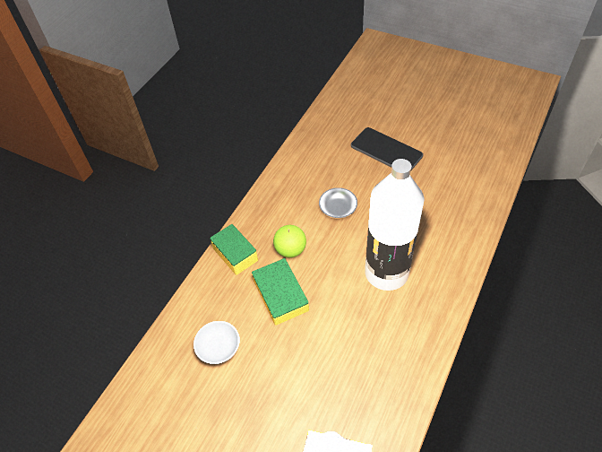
What's the camera depth reading for the bowl at (x=338, y=203)?
a) 1.8 feet b) 0.8 feet c) 4.0 feet

c

Tell me which of the sponge at (x=234, y=249) and the phone at (x=384, y=148) is more distant from the lens.
a) the phone b) the sponge

a

What's the distance from my viewpoint to the surface at (x=422, y=313)?
a) 1.9 feet b) 6.5 feet c) 3.5 feet d) 1.0 feet

c

Which is closer to where the photo was taken from, the surface at (x=408, y=256) or the surface at (x=528, y=178)?
a) the surface at (x=408, y=256) b) the surface at (x=528, y=178)

a

Roughly how far is the phone at (x=384, y=148) from the sponge at (x=234, y=249) in the actual scene?
a) 2.7 feet b) 9.3 feet c) 1.5 feet d) 5.0 feet

c

Please tell me the depth of the surface at (x=23, y=13) as seen from the camera.
a) 6.9 feet b) 14.5 feet

a

